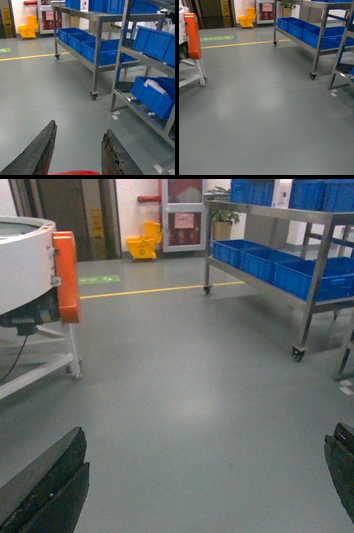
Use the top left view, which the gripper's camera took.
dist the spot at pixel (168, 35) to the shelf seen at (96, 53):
0.70 m
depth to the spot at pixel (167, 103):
1.25 m
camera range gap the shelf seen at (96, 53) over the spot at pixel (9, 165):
1.62 m
